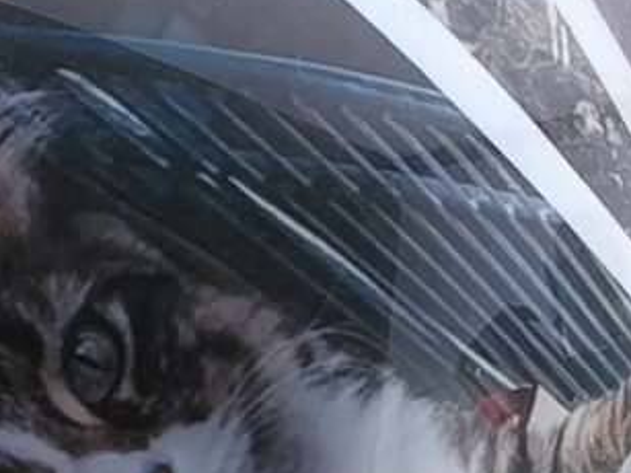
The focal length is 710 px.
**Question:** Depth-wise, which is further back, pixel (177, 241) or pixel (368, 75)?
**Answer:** Pixel (368, 75).

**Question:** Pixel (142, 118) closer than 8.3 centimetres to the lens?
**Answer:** No.

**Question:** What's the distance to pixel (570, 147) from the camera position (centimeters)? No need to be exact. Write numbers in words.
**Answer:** Twenty centimetres.

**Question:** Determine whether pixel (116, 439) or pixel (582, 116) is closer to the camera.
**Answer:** Pixel (116, 439).

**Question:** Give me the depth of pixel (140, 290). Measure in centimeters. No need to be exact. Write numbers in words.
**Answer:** Eleven centimetres.

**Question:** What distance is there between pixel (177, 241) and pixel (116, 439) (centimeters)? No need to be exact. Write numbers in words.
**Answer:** Three centimetres.

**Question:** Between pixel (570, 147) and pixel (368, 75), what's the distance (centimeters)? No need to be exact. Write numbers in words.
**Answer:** Eight centimetres.

